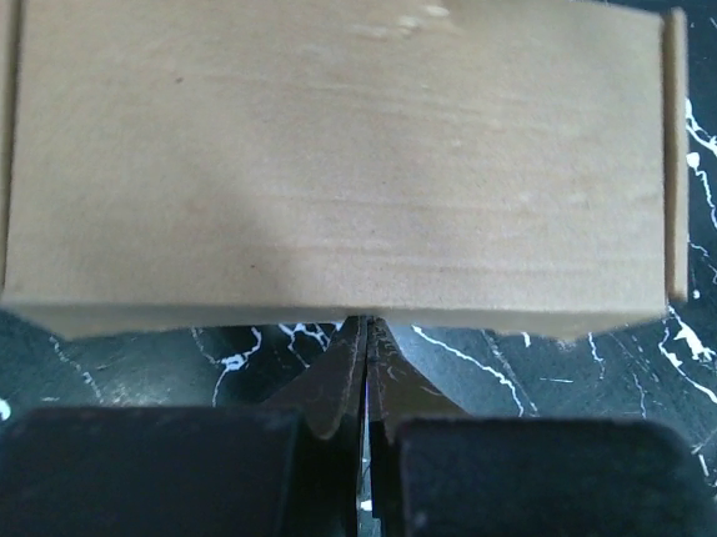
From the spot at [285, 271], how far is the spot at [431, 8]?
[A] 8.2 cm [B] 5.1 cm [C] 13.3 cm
[A]

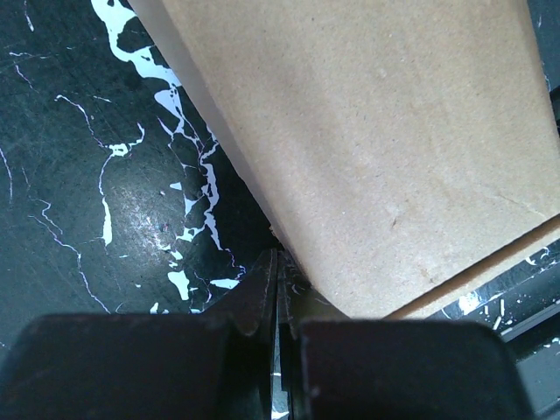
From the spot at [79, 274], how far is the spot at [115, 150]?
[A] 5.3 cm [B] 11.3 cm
[A]

